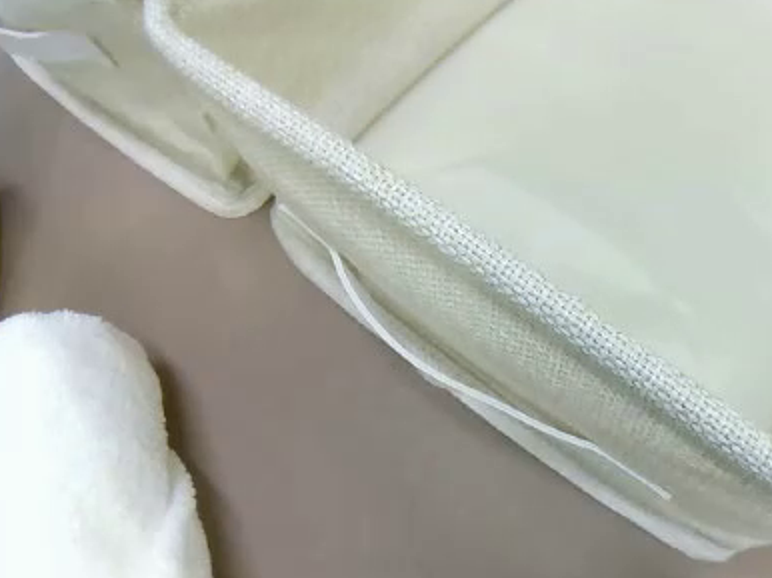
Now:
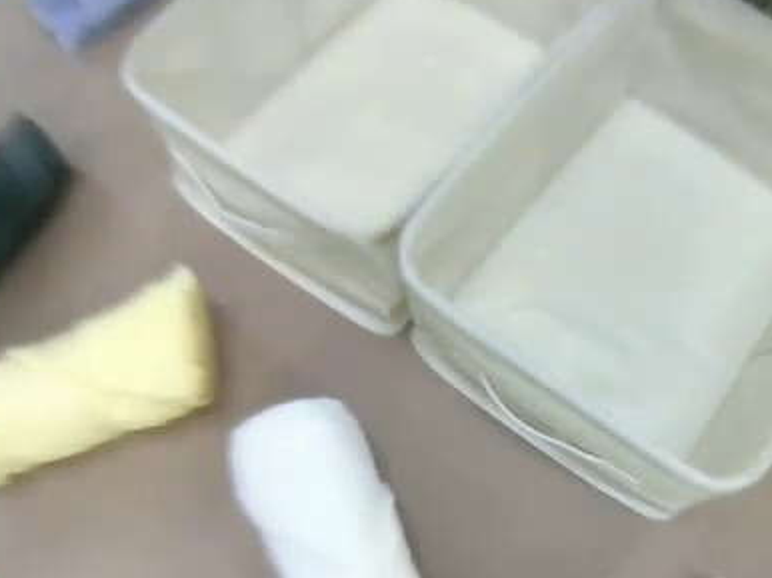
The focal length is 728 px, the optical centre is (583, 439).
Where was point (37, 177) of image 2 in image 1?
out of view
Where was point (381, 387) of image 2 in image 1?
[220, 303]
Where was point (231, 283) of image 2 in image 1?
[38, 155]
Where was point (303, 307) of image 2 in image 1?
[123, 181]
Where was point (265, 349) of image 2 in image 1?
[62, 249]
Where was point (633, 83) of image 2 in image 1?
out of view
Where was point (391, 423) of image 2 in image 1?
[230, 365]
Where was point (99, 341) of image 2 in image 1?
out of view
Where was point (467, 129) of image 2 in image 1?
out of view
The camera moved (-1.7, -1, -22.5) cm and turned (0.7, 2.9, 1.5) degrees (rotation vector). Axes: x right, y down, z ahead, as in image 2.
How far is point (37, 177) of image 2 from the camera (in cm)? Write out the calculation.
Match in image 1: out of view, so can't triangulate
Depth by eye: about 39.1 cm
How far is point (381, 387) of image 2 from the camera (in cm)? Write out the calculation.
Match in image 1: (220, 303)
Lens distortion: too large to triangulate
Depth by eye: about 46.8 cm
